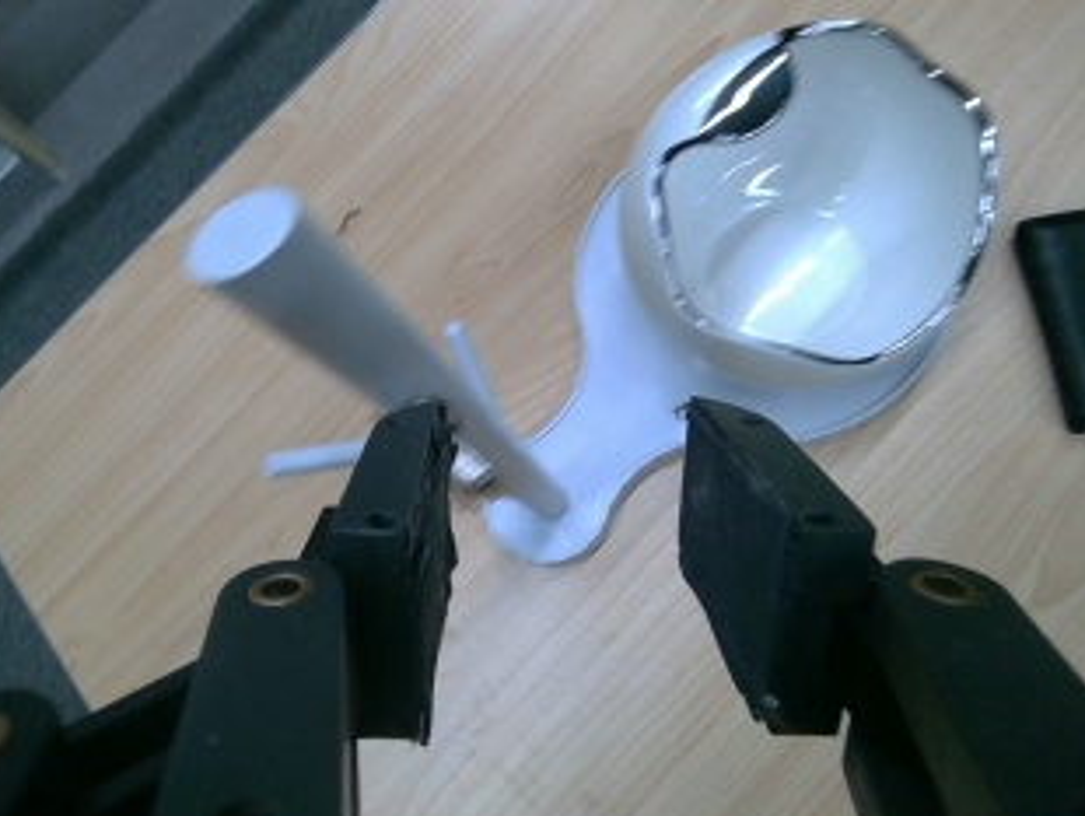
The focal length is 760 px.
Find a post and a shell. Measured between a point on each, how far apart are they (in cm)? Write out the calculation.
Post: at (327, 306), depth ≈ 13.9 cm
Shell: at (817, 194), depth ≈ 34.1 cm
Gap across the image ≈ 19.6 cm
Depth gap = 34.1 − 13.9 = 20.2 cm
Total distance = √(gap across the image² + depth gap²) = √(19.6² + 20.2²) = 28.1 cm
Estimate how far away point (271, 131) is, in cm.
45.7
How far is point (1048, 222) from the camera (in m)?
0.319
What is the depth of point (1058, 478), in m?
0.306
